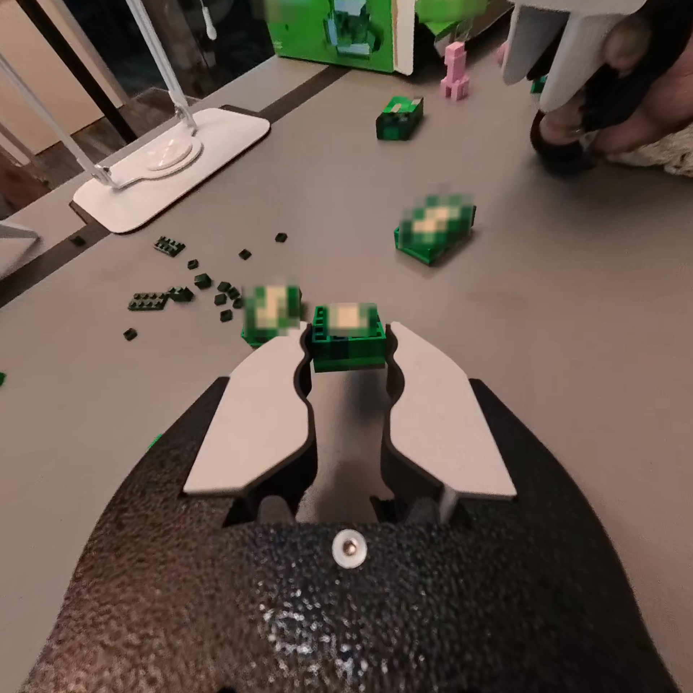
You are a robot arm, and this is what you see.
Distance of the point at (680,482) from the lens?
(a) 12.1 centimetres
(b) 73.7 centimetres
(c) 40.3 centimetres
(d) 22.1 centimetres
(a) 12.1 centimetres
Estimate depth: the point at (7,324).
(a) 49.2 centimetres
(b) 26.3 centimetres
(b) 26.3 centimetres
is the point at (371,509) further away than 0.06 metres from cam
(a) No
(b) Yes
(b) Yes
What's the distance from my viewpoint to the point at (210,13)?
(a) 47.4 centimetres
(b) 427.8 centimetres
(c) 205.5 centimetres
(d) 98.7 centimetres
(c) 205.5 centimetres
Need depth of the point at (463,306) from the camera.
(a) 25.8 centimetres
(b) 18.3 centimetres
(b) 18.3 centimetres
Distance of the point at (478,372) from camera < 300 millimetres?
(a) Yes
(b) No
(a) Yes
